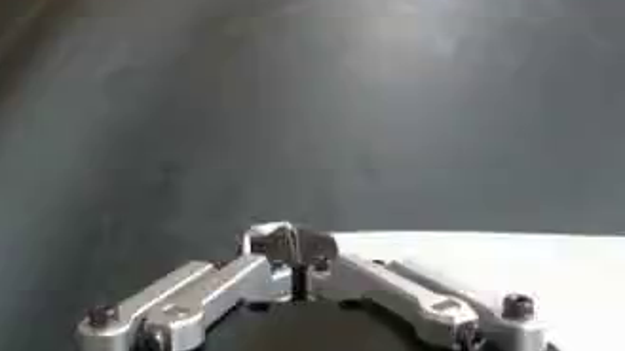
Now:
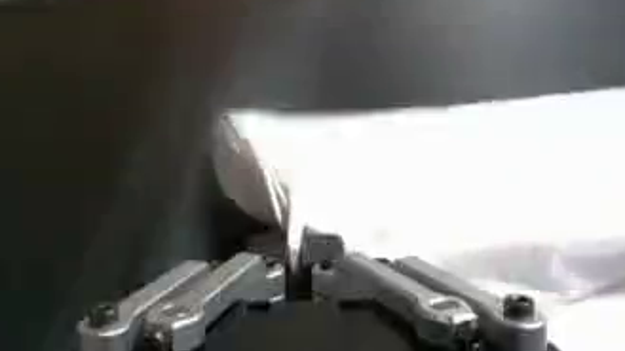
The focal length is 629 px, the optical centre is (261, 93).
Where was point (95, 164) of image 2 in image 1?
out of view
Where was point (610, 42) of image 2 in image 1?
[506, 104]
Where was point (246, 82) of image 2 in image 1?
[96, 41]
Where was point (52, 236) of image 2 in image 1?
out of view
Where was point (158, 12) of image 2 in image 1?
out of view
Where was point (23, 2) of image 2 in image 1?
out of view
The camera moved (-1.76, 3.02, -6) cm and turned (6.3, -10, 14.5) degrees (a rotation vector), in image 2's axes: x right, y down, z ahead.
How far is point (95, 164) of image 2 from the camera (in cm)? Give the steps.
In image 1: out of view, so can't triangulate
Depth: about 32.5 cm
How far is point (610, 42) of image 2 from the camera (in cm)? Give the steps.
In image 1: (506, 104)
Lens distortion: small
Corrected for the turn = (506, 104) rotated by (-6.3, 10, -14.5) degrees = (646, 95)
Shift in y = 95 - 42 = 53 px
Pixels from centre = 95 - 93 = 2 px
Depth = (focal length * move down - pixels from centre * move ahead) / shift = (629 * 3.02 - 2 * (-6)) / 53 = (1899.58 - (-12)) / 53 = 1911.58 / 53 = 36.1 cm
